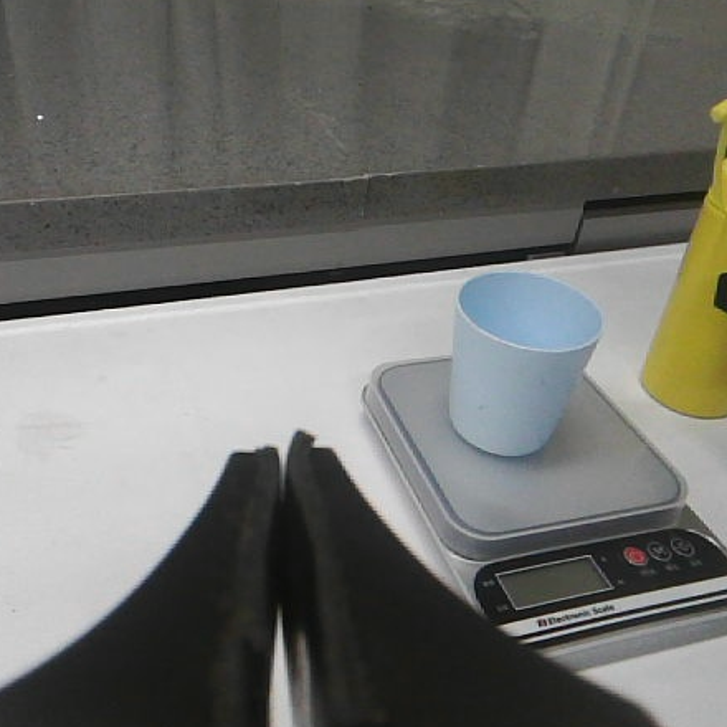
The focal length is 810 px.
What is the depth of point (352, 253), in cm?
66.4
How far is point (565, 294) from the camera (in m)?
0.440
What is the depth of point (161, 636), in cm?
7.1
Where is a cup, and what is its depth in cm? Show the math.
Pixel: (527, 327)
Opposite edges: (471, 442), (546, 277)
Size in the image = sqrt((546 - 471)^2 + (442 - 277)^2) = 181 px
Physical size ≈ 10.0 cm
Distance = focal length * physical size / size in the image = 810 * 10.0 / 181 = 44.8 cm
